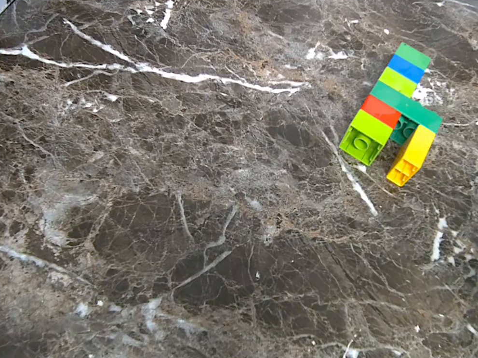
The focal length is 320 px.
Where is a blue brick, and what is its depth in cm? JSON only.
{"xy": [399, 65], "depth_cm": 29.5}
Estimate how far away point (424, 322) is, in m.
0.237
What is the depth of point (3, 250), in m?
0.217
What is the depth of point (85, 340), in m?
0.203
